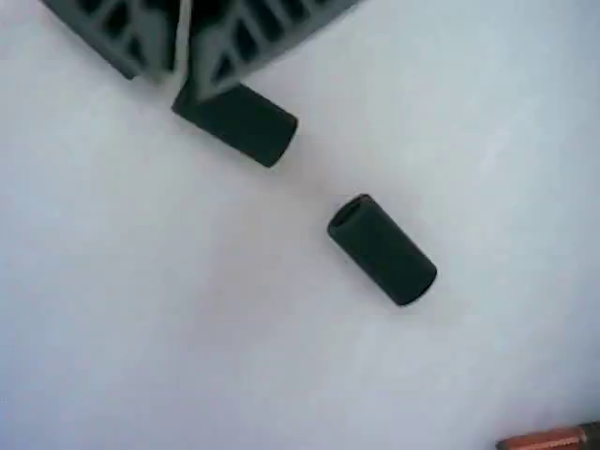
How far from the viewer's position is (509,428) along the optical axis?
25.3 centimetres

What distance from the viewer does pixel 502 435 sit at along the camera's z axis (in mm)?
253

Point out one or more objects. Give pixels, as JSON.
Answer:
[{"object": "sleeve", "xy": [241, 123]}]

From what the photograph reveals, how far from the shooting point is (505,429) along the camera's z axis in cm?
25.3
